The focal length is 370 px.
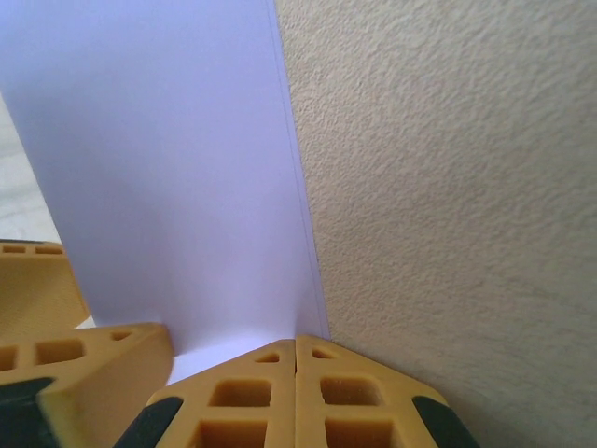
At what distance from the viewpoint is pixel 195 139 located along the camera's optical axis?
83 mm

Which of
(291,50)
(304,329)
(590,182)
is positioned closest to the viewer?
(590,182)

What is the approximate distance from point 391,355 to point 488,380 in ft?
0.06

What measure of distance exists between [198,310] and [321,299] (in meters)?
0.04

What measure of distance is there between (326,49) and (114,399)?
87 millimetres

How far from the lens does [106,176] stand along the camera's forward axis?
0.10m

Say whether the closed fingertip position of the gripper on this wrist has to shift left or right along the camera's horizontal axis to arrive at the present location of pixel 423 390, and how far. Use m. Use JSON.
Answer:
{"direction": "right", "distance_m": 0.022}

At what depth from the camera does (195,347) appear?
108 millimetres

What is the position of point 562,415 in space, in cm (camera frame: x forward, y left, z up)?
(5.4, -4.0, -2.9)

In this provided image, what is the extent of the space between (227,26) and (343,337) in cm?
6.8

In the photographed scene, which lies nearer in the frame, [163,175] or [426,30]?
[426,30]

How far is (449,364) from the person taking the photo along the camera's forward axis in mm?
65

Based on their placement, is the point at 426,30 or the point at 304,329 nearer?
the point at 426,30

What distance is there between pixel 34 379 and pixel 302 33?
8.5cm

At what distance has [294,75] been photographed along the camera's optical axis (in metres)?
0.07

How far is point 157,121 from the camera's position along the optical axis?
0.283 feet

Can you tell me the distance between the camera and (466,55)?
48 millimetres

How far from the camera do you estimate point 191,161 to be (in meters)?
0.09

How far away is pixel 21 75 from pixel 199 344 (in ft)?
0.29

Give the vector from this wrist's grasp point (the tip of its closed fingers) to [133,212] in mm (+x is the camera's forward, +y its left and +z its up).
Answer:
(6, 45, 36)

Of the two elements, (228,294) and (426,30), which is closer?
(426,30)

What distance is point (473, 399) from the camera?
64mm

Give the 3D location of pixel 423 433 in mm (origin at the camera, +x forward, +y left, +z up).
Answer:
(54, -19, -31)

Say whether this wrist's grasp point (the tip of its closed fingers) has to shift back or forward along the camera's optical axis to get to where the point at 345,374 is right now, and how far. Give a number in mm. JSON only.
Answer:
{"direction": "back", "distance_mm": 22}

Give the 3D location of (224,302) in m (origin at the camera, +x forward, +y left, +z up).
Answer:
(0.096, 0.019, -0.021)

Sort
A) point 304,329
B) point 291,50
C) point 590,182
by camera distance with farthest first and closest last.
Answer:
point 304,329 > point 291,50 > point 590,182

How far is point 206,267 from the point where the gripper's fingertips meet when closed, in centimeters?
3.3
